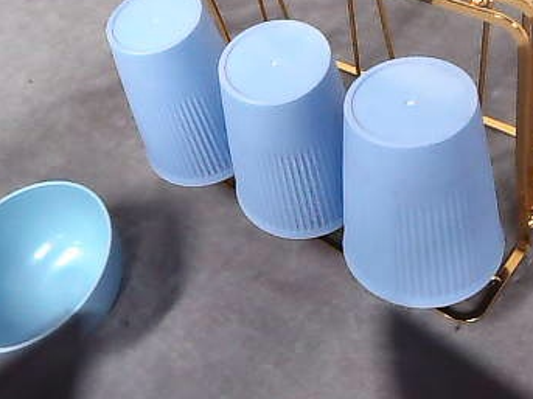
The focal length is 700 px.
- What is the two-direction offset between the gripper axis and the gold rack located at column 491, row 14, in millimeters?
- Right: 105 millimetres; up: 25 millimetres
- Estimate how much forward motion is left before the fingertips come level with the bowl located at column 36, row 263. Report lengths in millimeters.
- Roughly 335 millimetres
- Could you estimate how far the cup located at column 280, row 81 is from the fingertips of the gripper, in millimeters?
- Roughly 225 millimetres
- what's the side-to-side gap from the fingers to the bowl
Report lengths in millimeters.
- Left: 140 millimetres
- Distance from the jaw tips to the gold rack along the approach axis, in millimeters?
- Roughly 184 millimetres
